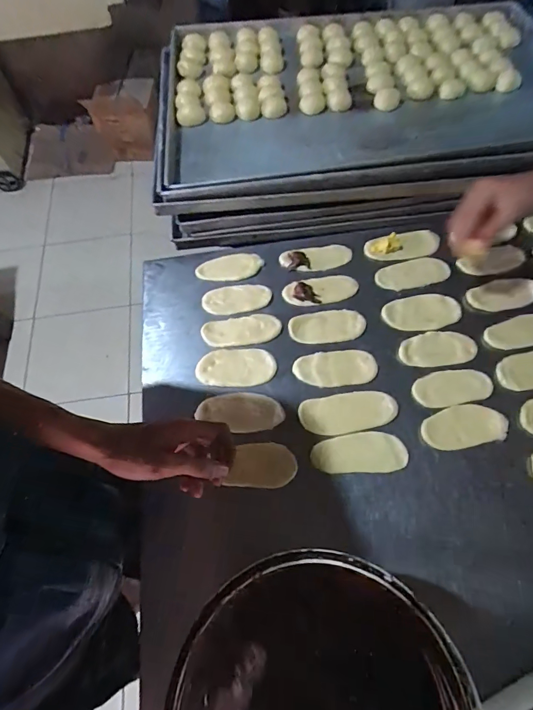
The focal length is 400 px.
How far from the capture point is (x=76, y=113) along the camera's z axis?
1.71 meters

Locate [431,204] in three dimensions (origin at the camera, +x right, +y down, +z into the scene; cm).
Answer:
(28.6, -26.0, 69.3)

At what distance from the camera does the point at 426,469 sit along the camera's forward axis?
521 mm

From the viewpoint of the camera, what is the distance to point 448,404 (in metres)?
0.55

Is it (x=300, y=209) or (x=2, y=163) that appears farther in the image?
(x=2, y=163)

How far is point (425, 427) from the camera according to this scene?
543 millimetres

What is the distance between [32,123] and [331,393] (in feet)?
6.08

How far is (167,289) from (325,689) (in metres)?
0.55

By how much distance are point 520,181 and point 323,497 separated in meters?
0.48

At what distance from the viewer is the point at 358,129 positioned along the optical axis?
720mm

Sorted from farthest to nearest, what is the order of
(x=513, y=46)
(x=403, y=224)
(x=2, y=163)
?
(x=2, y=163) > (x=513, y=46) > (x=403, y=224)

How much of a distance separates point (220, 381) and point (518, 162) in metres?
0.58

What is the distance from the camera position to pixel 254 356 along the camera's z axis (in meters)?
0.59

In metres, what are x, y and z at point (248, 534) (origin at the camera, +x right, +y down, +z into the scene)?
(-0.023, 0.227, 0.508)

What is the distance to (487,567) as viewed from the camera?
0.48 m

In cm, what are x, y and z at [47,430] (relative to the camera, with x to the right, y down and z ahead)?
(-19.9, 6.9, 36.4)

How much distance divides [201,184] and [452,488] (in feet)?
1.86

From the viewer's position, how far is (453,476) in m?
0.52

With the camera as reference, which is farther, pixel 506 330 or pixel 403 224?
pixel 403 224

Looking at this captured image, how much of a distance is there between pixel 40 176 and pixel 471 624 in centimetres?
216.9

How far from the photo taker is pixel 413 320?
610 millimetres

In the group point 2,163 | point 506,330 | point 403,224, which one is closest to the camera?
point 506,330
